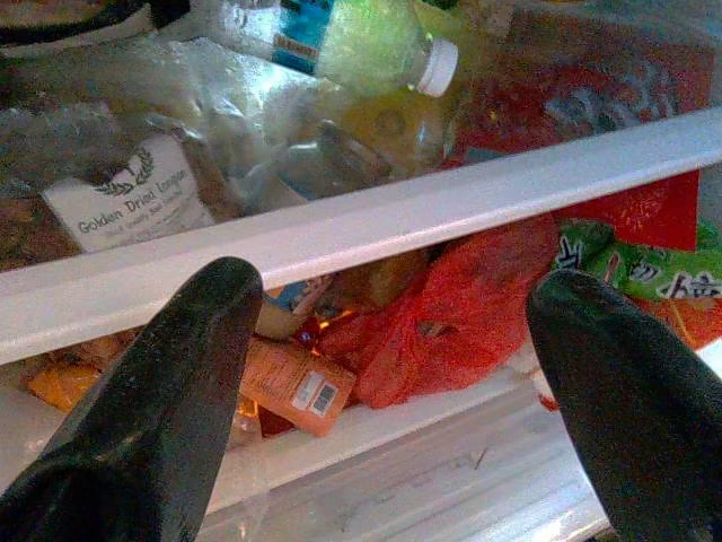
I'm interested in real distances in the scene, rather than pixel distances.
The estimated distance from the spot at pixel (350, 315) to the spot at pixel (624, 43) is 30.3cm.
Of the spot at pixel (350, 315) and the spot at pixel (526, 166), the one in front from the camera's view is the spot at pixel (526, 166).
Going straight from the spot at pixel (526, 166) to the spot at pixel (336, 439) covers 23.3cm.
